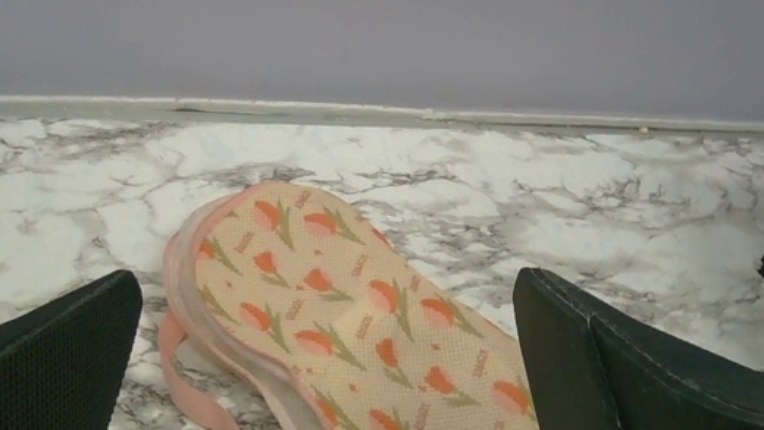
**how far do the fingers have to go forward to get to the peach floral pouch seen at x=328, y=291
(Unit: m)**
Approximately 0.178 metres.

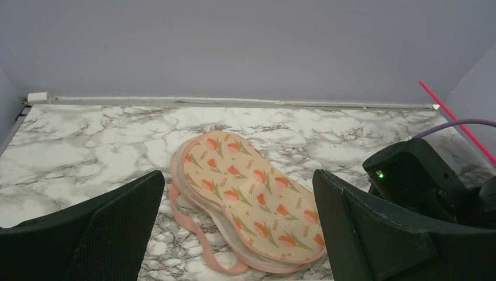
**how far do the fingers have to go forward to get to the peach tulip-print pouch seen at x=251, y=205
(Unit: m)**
Approximately 0.118 metres.

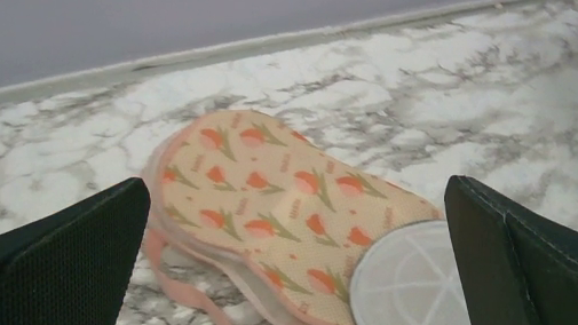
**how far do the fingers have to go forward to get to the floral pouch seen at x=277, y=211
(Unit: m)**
Approximately 0.161 metres.

